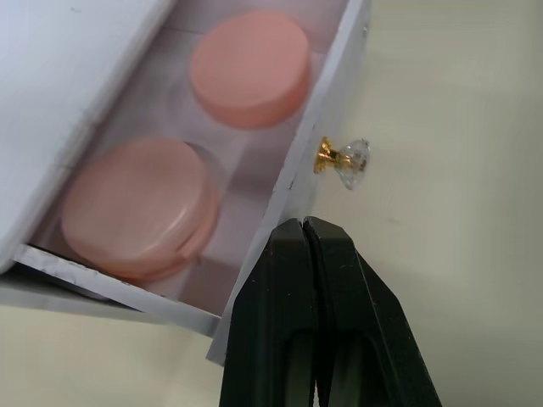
### In this image, which is closer: point (340, 287) or the crystal knob located at (349, 160)? Answer in JSON.
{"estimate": "point (340, 287)"}

### Let me check the distance from point (256, 139) to the crystal knob located at (349, 160). Use centimeters. Round it. Answer in JSON.
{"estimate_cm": 4}

### Tell me how far into the scene point (311, 286) sits, measured from the camera. Use centimeters. Round it. Answer in JSON.
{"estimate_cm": 6}

### Is the gap between the camera and point (372, 294) smaller than 3.6cm? Answer in JSON.
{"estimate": false}

### I'm trying to tell which is farther from the camera, point (65, 122) or point (256, 139). Answer in JSON.
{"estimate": "point (256, 139)"}

### Can you tell if point (280, 206) is more than 4.4cm away from the camera? Answer in JSON.
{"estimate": true}

### For this image, determine the depth of point (243, 267). Use centimeters. Round it. Answer in JSON.
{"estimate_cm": 8}

